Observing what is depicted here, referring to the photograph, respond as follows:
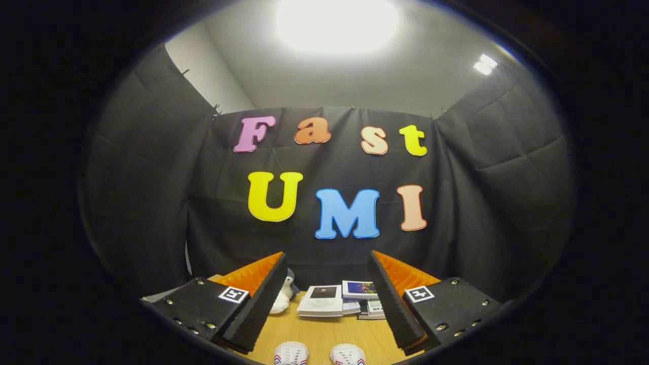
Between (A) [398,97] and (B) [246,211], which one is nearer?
(B) [246,211]

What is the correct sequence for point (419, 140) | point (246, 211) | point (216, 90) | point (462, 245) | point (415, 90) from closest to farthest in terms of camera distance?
point (462, 245)
point (246, 211)
point (419, 140)
point (216, 90)
point (415, 90)

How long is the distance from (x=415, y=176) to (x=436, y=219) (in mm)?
324

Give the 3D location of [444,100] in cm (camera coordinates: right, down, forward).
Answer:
(191.2, -166.9, 184.4)

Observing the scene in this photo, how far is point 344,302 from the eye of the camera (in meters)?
0.505

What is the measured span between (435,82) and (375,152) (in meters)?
2.157

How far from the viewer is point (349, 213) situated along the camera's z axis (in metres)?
0.864

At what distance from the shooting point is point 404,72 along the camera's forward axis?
1.616 m

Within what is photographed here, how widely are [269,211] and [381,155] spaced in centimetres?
75.8

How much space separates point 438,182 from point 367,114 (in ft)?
2.489

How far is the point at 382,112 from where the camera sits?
1.122 m

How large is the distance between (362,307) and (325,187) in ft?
2.325

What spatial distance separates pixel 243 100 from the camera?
2180 millimetres

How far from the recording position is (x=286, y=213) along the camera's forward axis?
86.8cm

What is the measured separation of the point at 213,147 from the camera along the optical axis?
0.972m

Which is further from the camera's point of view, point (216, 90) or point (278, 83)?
point (278, 83)

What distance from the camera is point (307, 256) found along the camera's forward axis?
0.811 metres

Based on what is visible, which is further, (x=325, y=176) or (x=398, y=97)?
(x=398, y=97)

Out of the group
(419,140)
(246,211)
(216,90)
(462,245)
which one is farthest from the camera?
(216,90)

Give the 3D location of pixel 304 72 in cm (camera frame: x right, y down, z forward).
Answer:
(-35.9, -201.3, 190.0)

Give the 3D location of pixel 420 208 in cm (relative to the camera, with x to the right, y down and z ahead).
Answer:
(52.7, 12.9, 84.9)

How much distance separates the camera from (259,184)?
36.11 inches

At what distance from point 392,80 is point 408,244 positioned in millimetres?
2468
